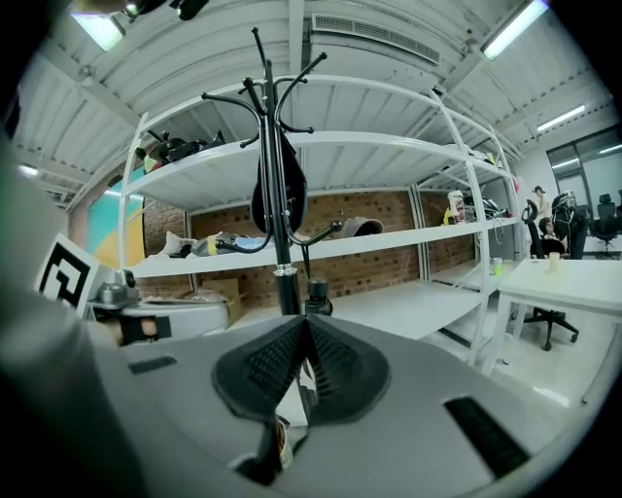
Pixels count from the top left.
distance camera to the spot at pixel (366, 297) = 102.4 centimeters.
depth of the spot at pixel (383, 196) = 119.5 centimeters.
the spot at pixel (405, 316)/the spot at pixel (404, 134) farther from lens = The spot at pixel (404, 134).
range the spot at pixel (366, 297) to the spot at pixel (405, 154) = 95.5 centimeters.
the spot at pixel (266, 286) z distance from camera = 111.5 centimeters.
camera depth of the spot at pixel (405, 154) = 60.8 centimeters.
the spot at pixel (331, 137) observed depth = 48.4 centimeters.
